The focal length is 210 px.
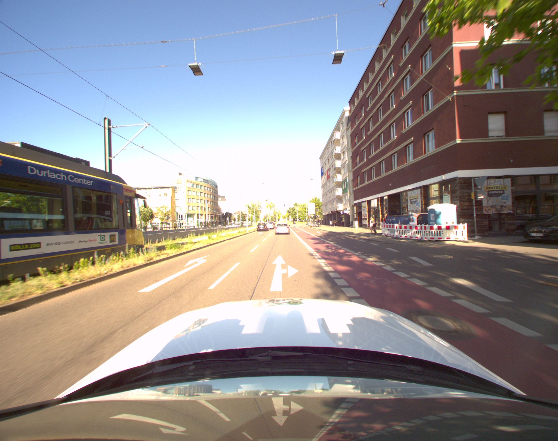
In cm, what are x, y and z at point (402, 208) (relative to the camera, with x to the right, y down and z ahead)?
(1180, -102, 2059)

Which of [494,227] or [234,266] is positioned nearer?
[234,266]

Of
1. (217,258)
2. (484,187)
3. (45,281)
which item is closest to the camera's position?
(45,281)

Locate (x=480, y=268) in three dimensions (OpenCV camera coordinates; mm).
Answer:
(5911, 1445, 6257)

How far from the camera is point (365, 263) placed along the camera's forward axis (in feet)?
24.1

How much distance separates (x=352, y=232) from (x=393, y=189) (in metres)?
6.47

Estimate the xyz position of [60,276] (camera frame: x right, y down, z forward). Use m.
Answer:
(-5.30, 1.35, 4.97)

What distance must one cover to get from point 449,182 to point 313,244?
33.6 feet

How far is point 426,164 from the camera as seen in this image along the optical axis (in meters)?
16.5

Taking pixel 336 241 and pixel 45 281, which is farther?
pixel 336 241

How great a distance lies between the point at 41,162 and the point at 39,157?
141 millimetres

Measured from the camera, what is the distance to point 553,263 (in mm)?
6529

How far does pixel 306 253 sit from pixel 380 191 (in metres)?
19.0

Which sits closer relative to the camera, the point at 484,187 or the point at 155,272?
the point at 155,272

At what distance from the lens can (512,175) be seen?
1341cm

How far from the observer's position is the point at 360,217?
107 feet

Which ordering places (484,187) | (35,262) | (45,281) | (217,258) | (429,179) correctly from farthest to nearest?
(429,179) > (484,187) > (217,258) > (35,262) > (45,281)

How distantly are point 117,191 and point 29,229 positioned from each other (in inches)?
125

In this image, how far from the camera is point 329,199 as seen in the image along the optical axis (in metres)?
54.4

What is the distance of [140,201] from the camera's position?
868 cm

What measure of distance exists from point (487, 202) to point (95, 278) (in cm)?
1975

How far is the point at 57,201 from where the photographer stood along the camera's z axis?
5544 millimetres

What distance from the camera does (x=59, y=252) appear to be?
217 inches
